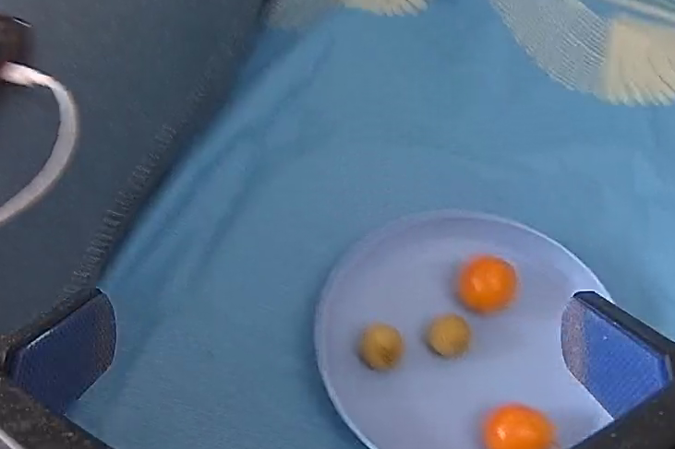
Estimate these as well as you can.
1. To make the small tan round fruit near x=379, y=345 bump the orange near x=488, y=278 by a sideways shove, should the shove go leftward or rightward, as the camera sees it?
rightward
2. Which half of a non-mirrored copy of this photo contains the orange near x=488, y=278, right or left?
right
